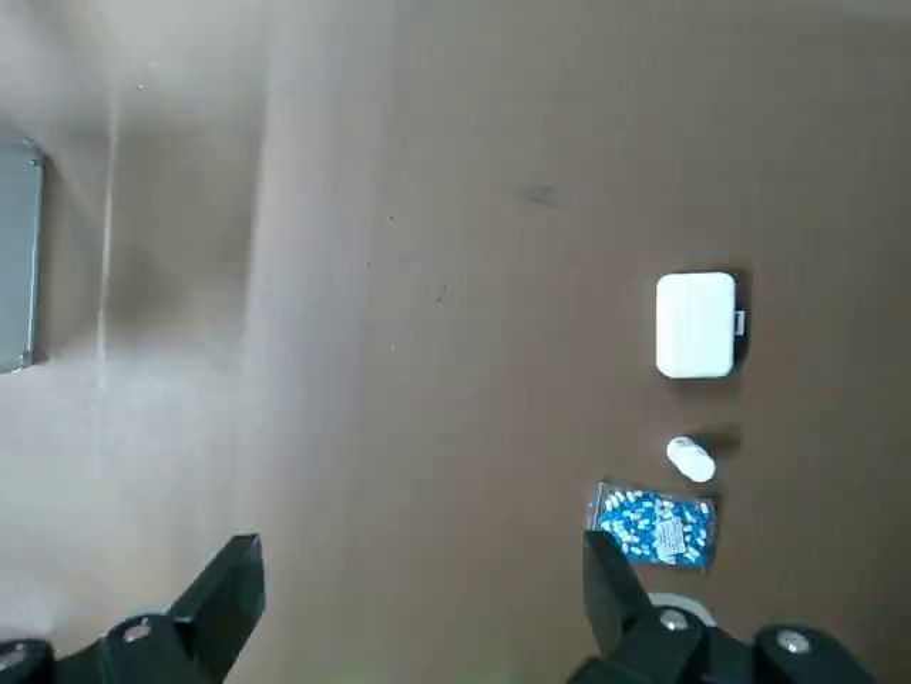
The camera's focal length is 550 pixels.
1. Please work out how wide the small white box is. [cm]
8 cm.
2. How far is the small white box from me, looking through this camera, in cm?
56 cm.
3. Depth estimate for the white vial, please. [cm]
57 cm.
